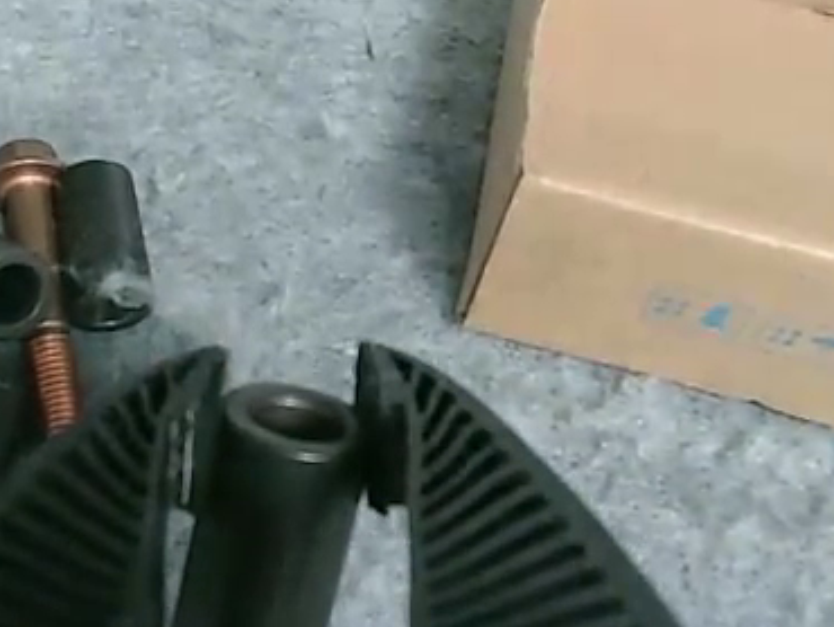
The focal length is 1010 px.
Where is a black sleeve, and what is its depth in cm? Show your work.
Location: (260, 560)
Endpoints: (192, 537), (339, 574)
Apparent size = √((339 - 192)² + (574 - 537)²) = 152 px
Actual size ≈ 1.8 cm
Depth = focal length × actual size / apparent size = 1010 × 1.8 / 152 = 12.0 cm
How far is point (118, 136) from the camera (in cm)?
25.4
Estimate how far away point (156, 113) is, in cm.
26.1
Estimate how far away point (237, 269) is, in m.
0.233
